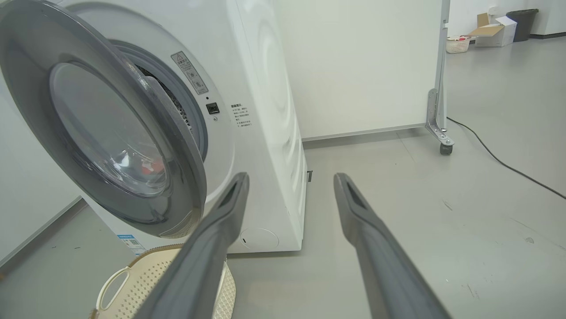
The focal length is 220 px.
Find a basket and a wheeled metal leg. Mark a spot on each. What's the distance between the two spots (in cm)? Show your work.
Basket: at (144, 271), depth ~ 54.6 cm
Wheeled metal leg: at (447, 143), depth ~ 80.4 cm
Offset in the image plane ~ 103.6 cm
Depth offset = 80.4 - 54.6 = 25.8 cm
Distance = sqrt(offset in the image plane**2 + depth offset**2) = sqrt(103.6**2 + 25.8**2) = 106.8 cm
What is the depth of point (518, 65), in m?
1.425
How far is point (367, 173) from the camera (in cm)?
84.3
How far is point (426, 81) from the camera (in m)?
0.829
